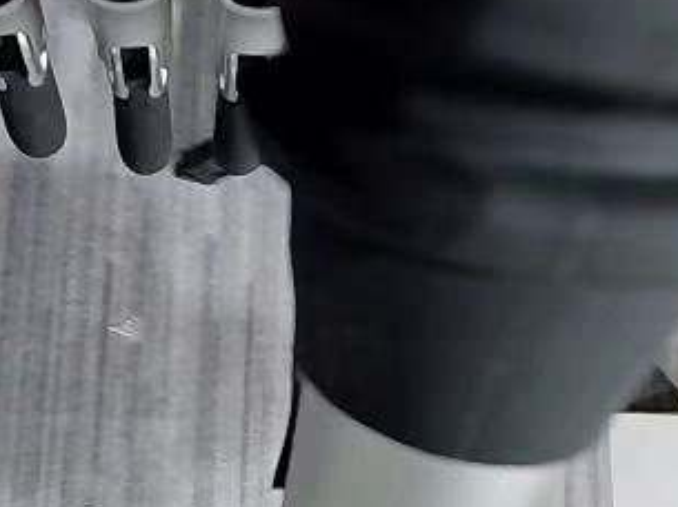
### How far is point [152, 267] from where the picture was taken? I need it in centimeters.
67.3 cm

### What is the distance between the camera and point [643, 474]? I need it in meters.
1.232 m

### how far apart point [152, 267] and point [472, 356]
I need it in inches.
25.2 in

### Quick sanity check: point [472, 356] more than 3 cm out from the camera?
yep

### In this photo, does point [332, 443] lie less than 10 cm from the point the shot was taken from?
yep

